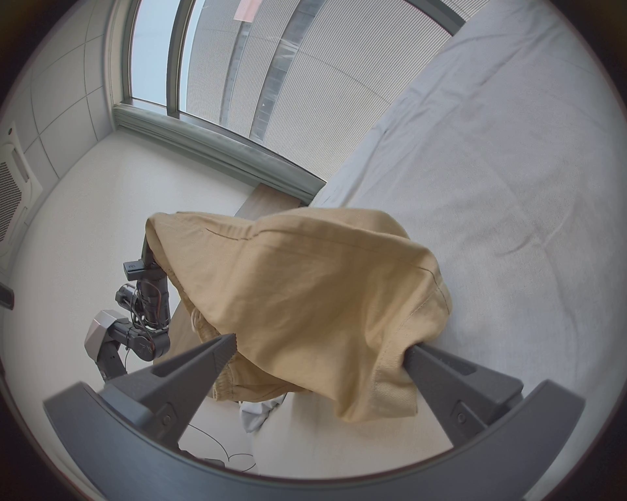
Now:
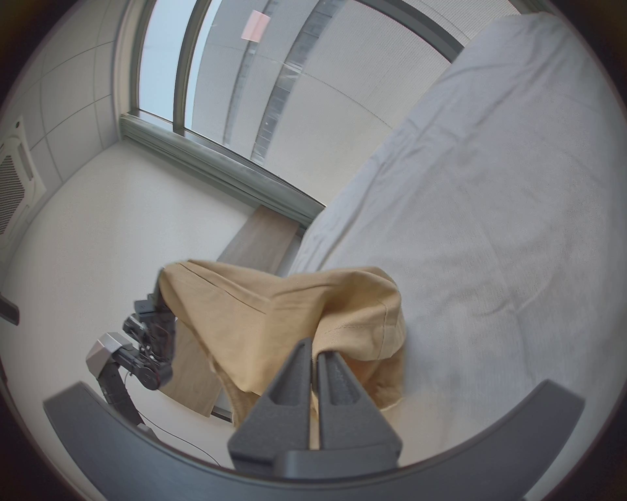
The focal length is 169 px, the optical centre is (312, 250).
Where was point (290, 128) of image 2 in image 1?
[288, 103]
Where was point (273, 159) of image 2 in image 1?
[271, 138]
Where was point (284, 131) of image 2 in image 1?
[282, 106]
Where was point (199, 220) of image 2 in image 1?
[199, 201]
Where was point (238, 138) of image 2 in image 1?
[234, 119]
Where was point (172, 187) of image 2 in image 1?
[170, 170]
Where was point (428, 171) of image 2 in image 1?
[433, 129]
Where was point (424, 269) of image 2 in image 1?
[436, 217]
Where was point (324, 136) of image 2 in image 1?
[323, 109]
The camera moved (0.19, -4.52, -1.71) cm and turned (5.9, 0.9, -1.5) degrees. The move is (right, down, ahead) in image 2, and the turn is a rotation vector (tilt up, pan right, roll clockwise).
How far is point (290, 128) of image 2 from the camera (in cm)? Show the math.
In image 1: (288, 103)
Lens distortion: too large to triangulate
Estimated depth ≈ 104.3 cm
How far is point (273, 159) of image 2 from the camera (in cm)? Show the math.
In image 1: (271, 138)
Lens distortion: too large to triangulate
Estimated depth ≈ 126.4 cm
